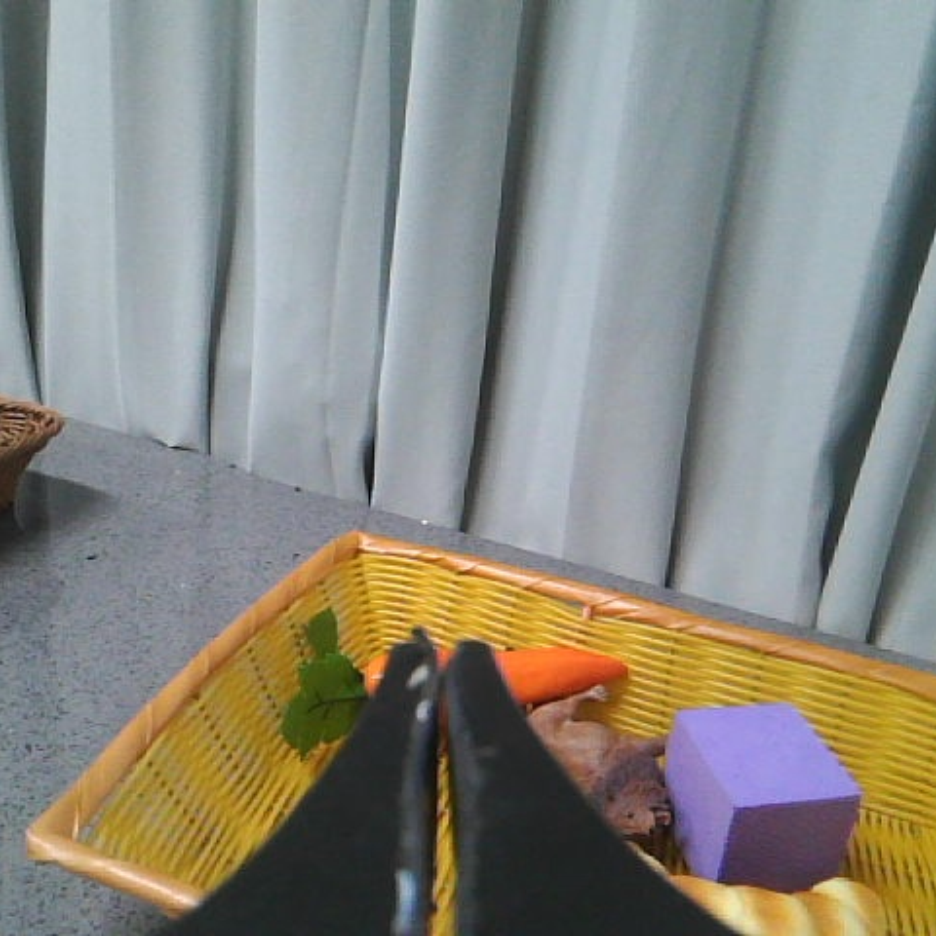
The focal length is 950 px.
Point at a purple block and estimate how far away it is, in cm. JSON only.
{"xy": [761, 788], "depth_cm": 40.0}
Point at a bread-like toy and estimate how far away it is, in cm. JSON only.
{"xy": [784, 909], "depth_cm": 36.5}
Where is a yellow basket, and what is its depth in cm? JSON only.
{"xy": [180, 741], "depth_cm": 40.3}
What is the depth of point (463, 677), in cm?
10.0
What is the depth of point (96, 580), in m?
0.618
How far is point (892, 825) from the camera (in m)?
0.473
